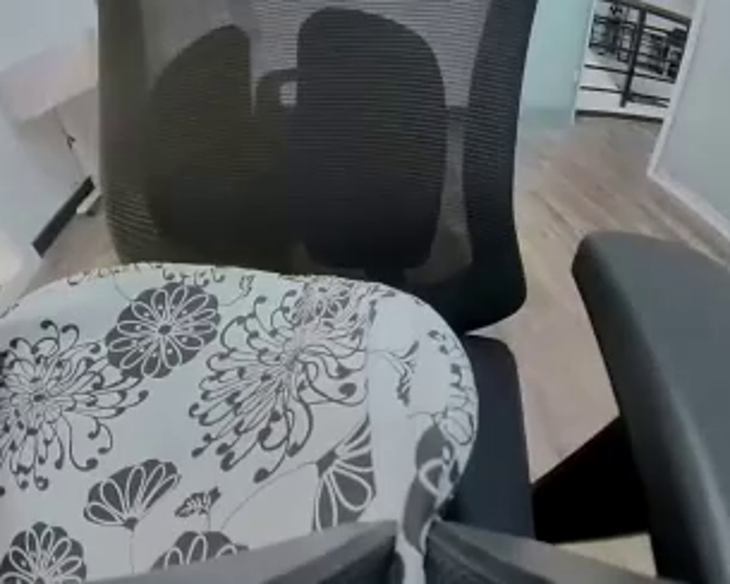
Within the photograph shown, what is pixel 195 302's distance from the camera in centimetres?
25.6

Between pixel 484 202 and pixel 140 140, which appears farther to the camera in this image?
pixel 140 140

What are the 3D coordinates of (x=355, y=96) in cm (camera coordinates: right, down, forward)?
(-1.1, -17.0, 30.3)

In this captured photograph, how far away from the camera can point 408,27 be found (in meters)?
0.273

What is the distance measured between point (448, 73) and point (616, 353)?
264mm

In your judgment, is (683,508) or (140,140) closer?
(683,508)

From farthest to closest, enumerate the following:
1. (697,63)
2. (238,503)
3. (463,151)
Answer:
(697,63)
(463,151)
(238,503)

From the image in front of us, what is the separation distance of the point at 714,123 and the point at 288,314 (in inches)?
78.81

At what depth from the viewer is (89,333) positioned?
0.238m

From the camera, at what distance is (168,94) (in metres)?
0.336

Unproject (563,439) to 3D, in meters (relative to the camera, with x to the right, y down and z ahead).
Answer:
(0.427, 0.311, 0.664)

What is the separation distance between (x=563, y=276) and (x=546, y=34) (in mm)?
1820

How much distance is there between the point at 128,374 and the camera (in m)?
0.226

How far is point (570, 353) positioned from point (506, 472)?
0.733m

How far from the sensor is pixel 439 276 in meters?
0.349

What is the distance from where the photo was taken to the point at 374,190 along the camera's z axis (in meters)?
0.327

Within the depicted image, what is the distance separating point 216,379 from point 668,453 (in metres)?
0.223

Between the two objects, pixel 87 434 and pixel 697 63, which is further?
pixel 697 63

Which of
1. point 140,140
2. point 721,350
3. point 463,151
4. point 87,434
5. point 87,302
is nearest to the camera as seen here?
point 721,350

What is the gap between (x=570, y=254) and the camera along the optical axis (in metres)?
1.132

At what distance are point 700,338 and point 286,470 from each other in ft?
0.562

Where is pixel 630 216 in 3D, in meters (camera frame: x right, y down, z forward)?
(1.102, -0.353, 1.294)

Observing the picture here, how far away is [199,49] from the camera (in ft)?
1.038
